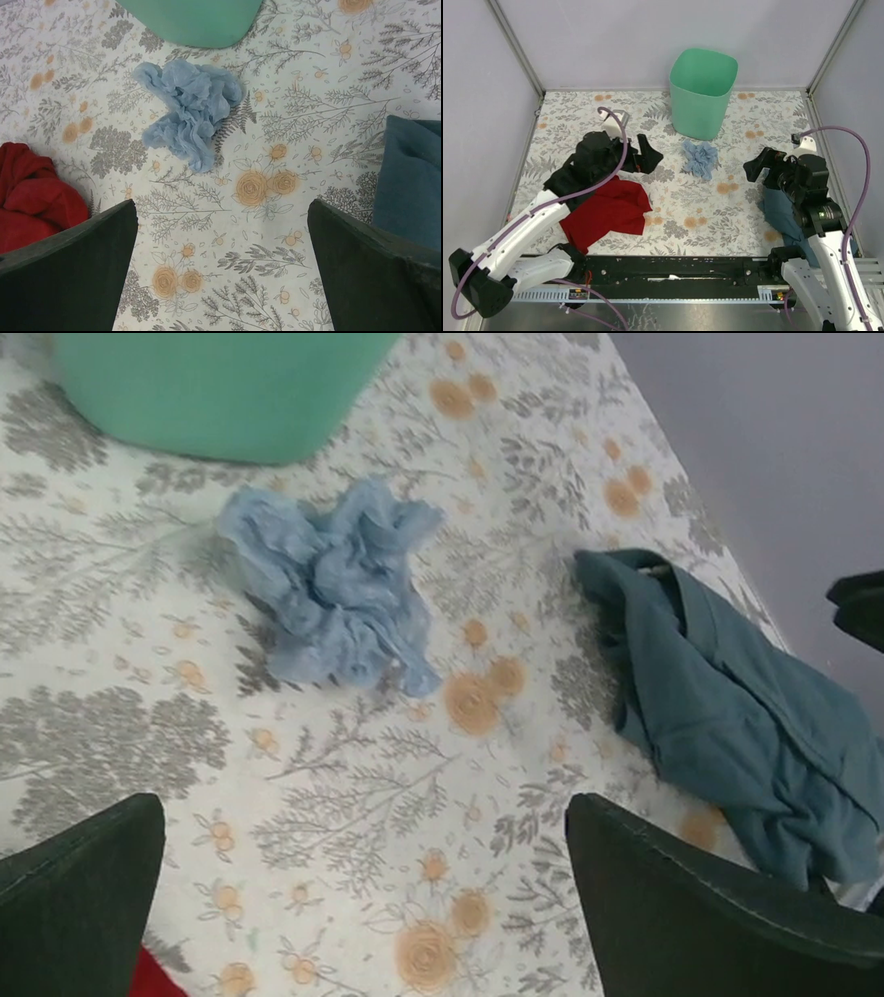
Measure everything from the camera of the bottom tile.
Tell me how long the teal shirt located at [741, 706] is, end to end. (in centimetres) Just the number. 34.9
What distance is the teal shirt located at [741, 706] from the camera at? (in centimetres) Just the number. 55.6
